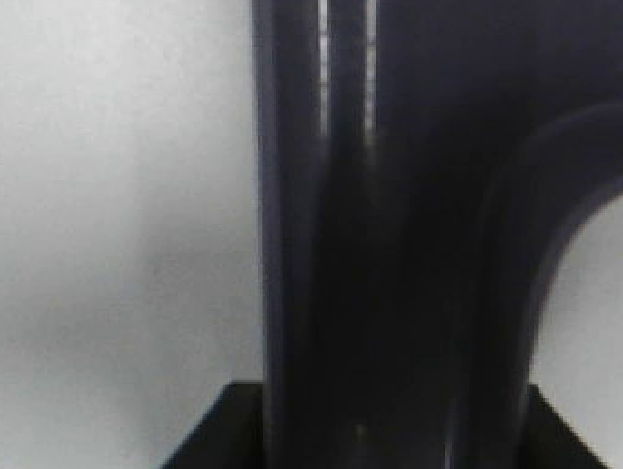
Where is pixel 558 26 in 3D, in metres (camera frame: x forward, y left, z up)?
(0.118, -0.033, 0.028)

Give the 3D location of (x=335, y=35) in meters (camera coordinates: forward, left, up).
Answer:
(0.117, -0.003, 0.026)

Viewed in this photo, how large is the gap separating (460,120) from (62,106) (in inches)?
2.20

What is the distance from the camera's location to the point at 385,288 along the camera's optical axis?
0.12 meters

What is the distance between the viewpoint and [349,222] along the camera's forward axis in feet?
0.40

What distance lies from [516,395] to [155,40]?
0.224 feet

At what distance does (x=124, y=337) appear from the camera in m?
0.14

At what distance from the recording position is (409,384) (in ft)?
0.42

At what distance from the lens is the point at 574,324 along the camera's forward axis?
0.14 meters

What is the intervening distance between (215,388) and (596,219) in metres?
0.07

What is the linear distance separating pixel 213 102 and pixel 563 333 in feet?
0.22

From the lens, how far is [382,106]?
0.12 metres

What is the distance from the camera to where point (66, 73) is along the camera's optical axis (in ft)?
0.42

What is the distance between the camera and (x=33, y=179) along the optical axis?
13.3 centimetres

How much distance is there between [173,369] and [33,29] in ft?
0.18

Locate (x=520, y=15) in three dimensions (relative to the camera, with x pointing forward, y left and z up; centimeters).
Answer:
(11.7, -2.8, 2.9)

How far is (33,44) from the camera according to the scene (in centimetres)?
12.6

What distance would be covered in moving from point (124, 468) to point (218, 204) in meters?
0.05
